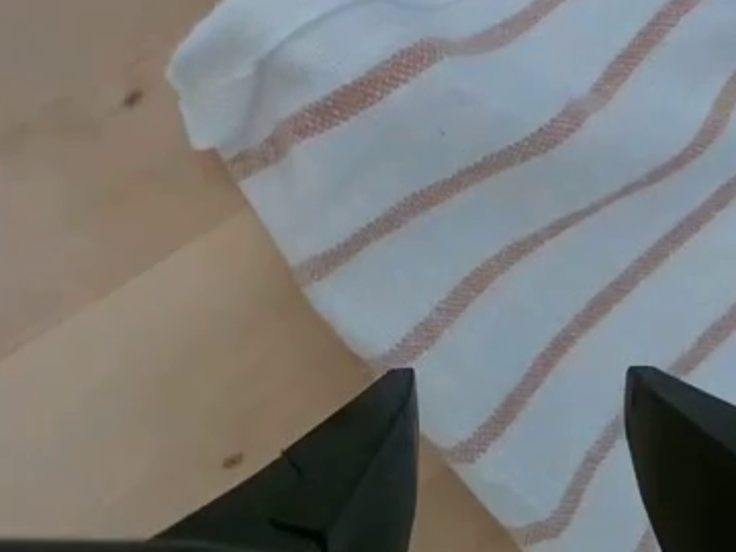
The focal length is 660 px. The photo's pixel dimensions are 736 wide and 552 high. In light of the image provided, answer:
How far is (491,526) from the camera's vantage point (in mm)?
191

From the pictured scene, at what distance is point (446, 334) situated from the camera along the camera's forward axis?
19.1 cm

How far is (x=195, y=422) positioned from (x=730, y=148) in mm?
182

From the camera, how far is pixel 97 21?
0.18m

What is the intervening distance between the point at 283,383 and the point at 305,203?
0.05 m

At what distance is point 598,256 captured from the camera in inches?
7.70

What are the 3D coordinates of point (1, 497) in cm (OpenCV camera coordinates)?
(-9.3, 5.7, 18.0)

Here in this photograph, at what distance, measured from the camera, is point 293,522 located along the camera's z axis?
6.1 centimetres

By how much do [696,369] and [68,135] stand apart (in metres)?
0.19

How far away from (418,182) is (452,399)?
0.06 m

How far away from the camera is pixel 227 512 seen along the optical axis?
2.52 inches

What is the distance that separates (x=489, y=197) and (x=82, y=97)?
0.369 ft

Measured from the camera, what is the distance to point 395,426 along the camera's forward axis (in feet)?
0.27

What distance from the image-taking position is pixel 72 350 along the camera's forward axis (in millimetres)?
183

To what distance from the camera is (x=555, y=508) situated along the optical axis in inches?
7.60

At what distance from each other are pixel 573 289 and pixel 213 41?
123mm

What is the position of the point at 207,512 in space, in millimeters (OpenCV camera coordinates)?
(-15, 23, 65)

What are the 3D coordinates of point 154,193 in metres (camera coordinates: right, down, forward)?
(-0.056, -0.022, 0.185)
